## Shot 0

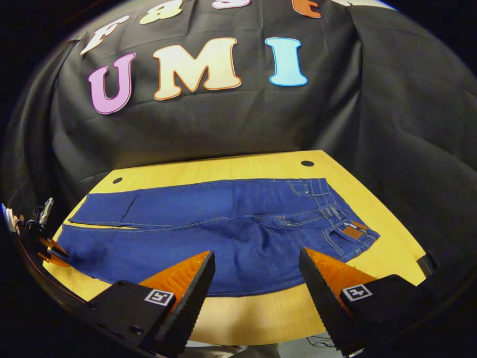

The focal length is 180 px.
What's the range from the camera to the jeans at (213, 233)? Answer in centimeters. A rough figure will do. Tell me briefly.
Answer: The depth is 37 centimeters.
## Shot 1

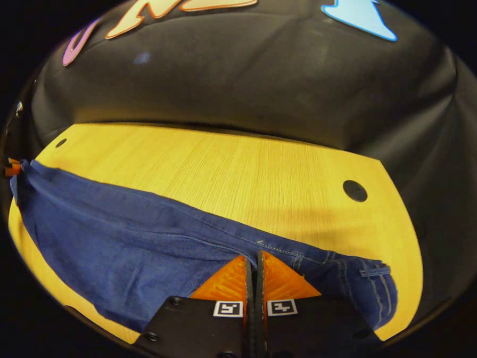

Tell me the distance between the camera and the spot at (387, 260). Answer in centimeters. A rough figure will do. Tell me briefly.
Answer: The depth is 16 centimeters.
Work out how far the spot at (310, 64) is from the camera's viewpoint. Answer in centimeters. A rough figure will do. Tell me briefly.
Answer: 22 centimeters, roughly.
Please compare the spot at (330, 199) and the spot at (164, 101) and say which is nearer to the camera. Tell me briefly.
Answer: Should be the spot at (330, 199).
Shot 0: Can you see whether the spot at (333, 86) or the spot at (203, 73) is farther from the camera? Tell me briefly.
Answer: The spot at (333, 86), it's more distant.
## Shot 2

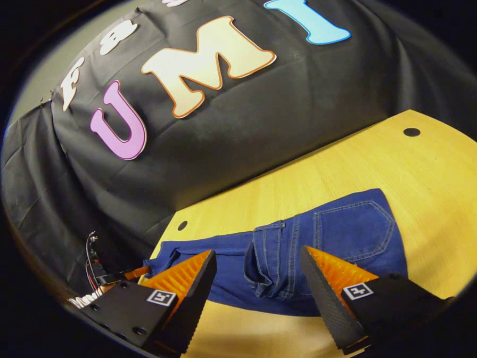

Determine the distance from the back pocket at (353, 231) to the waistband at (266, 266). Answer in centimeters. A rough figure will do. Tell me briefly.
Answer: Just about 16 centimeters.
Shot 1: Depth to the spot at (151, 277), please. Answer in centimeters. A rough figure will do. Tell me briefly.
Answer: It's about 14 centimeters away.
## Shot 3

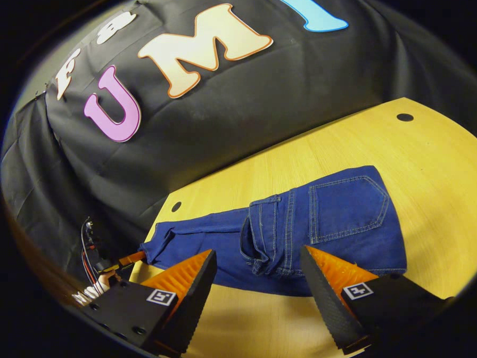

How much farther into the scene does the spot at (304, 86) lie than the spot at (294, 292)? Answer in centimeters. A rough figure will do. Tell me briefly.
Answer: I'd say 24 centimeters.
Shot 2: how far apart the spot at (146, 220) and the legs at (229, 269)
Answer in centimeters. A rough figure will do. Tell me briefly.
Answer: Best guess: 74 centimeters.
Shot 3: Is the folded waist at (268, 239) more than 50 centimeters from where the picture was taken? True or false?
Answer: false
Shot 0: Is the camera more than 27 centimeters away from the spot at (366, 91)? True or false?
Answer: true
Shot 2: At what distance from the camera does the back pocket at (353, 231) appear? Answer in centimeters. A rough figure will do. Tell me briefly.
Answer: Depth: 19 centimeters.
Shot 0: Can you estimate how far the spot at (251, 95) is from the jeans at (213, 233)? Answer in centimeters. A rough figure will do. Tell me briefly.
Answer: They're about 58 centimeters apart.
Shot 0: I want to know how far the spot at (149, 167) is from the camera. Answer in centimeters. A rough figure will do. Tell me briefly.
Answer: It's 74 centimeters away.
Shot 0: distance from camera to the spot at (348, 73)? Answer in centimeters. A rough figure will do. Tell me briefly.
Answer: Around 58 centimeters.
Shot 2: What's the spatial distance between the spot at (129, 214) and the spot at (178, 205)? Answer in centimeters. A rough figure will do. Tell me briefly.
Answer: Looks like 39 centimeters.
